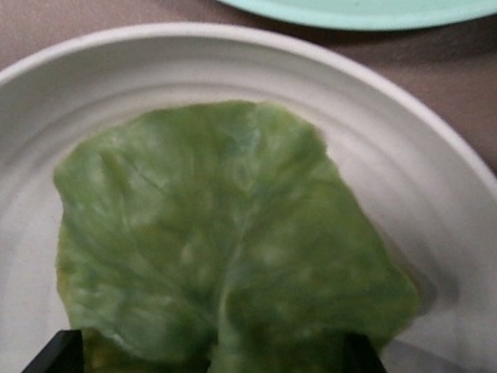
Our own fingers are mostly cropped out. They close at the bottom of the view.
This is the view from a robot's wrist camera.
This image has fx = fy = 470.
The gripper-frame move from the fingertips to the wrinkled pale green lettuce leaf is 5 mm right, 44 mm up and 32 mm back.
